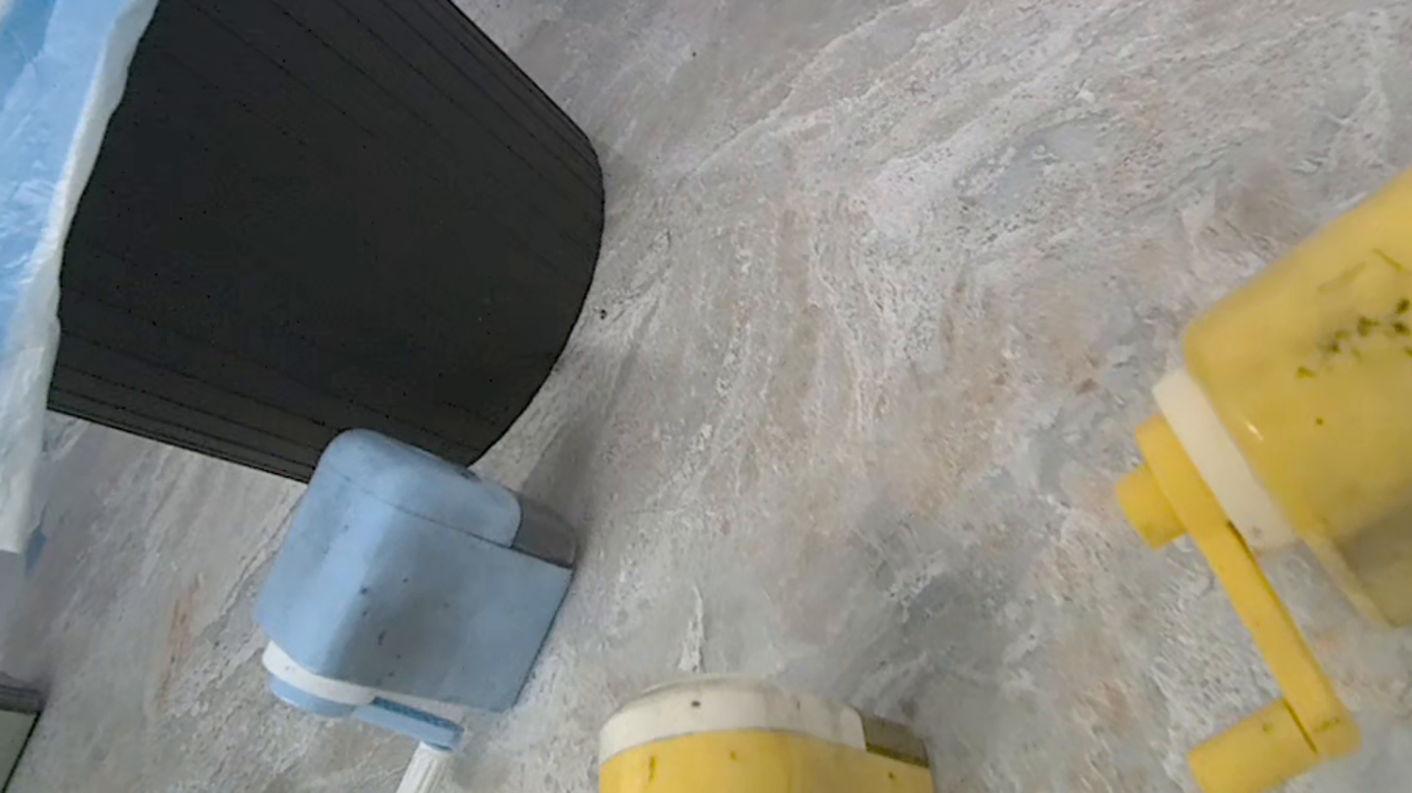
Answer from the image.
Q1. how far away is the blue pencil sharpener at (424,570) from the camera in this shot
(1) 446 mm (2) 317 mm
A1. 2

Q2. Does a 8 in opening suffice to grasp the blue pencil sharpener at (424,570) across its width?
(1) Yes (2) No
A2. 1

